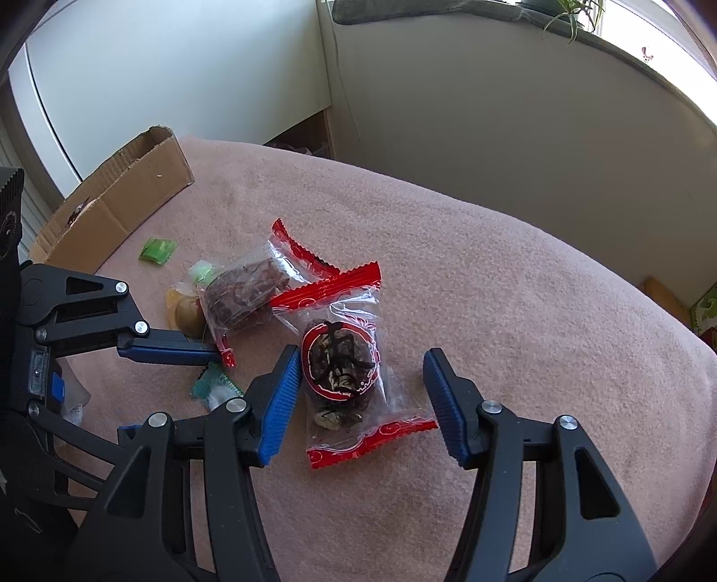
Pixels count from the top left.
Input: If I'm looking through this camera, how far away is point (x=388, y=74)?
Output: Around 48.5 cm.
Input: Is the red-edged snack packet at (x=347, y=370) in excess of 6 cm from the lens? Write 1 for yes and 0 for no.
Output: 1
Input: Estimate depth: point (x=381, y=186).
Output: Around 20.9 cm.
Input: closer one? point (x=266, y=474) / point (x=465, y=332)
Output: Point (x=266, y=474).
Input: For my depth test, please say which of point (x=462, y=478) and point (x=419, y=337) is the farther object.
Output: Point (x=419, y=337).
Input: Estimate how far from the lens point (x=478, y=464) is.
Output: Around 6.1 cm.
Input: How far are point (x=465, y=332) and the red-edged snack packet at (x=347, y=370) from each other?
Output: Around 6.7 cm.
